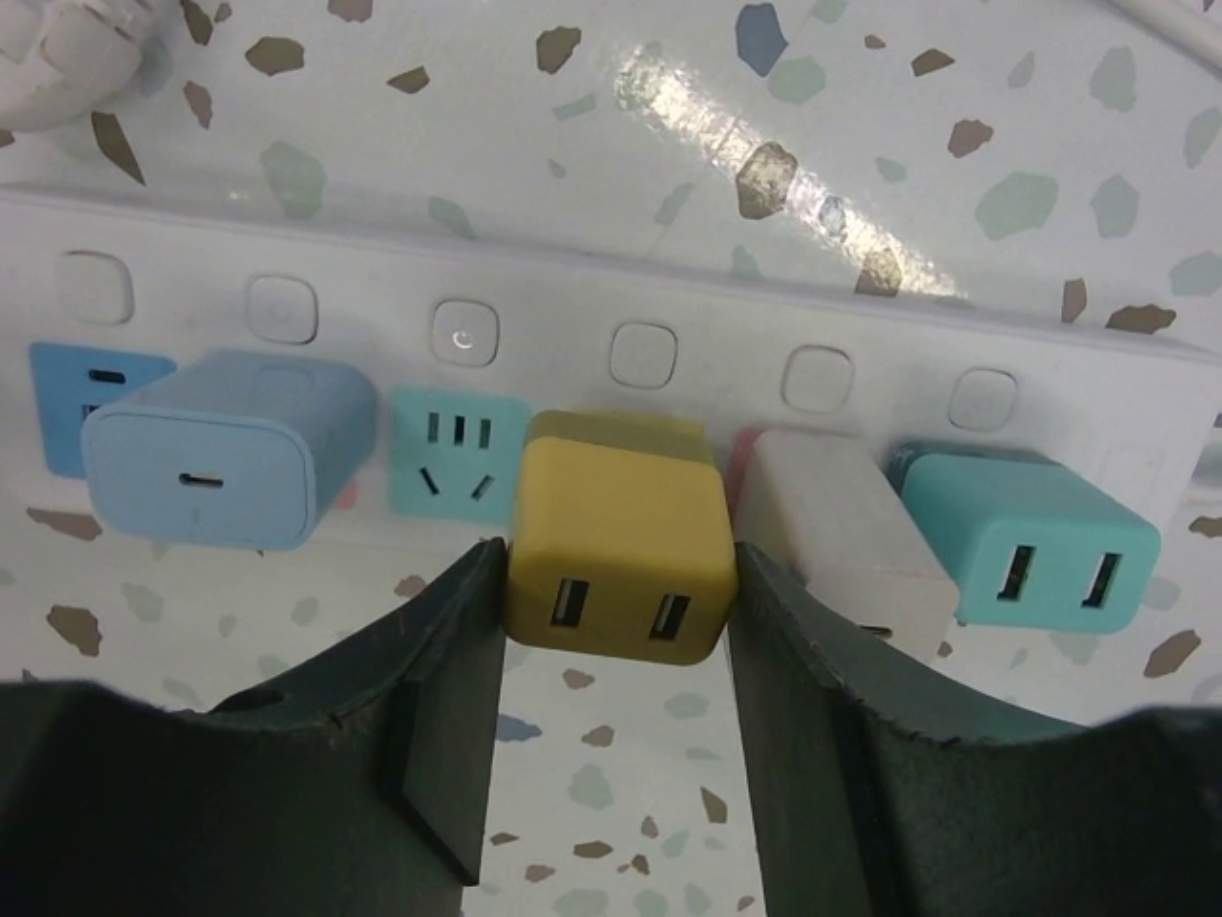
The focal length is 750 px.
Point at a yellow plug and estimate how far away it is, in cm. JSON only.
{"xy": [621, 562], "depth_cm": 12.8}
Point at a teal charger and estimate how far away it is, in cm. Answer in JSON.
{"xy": [1041, 553], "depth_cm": 14.5}
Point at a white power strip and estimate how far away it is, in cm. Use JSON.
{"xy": [1117, 405], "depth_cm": 18.1}
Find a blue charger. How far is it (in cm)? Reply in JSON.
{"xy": [235, 449], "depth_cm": 13.8}
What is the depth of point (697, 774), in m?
0.26
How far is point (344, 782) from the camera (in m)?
0.06
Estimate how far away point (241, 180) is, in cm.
18.9
